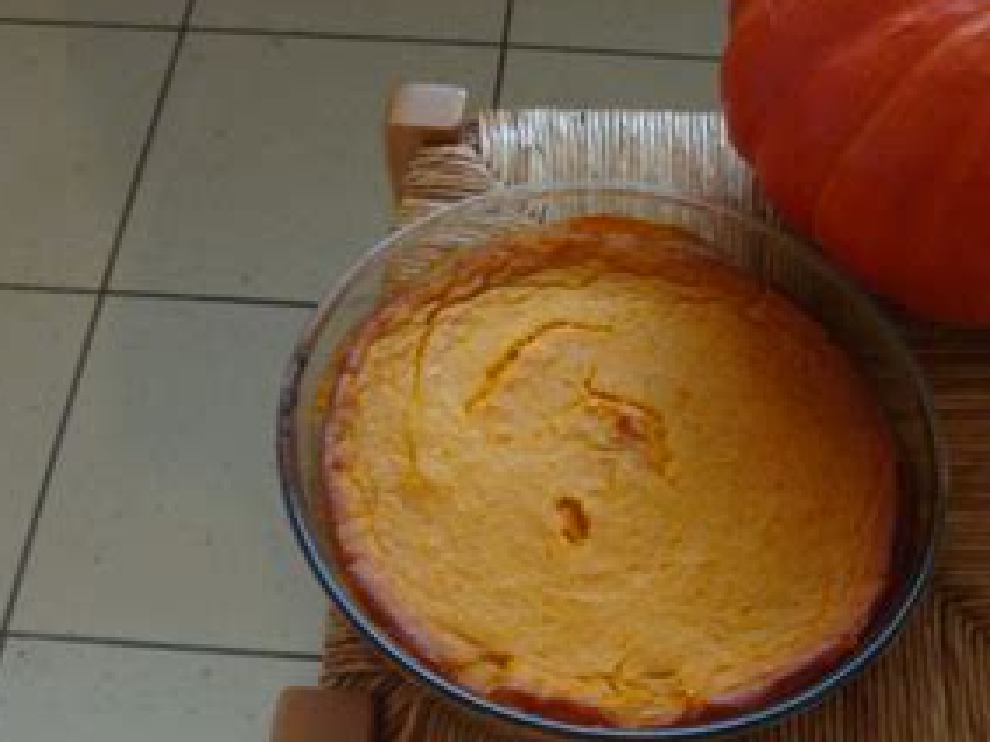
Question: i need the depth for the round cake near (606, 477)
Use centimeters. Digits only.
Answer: 79.5

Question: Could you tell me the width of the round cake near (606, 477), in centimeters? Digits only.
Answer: 23.0

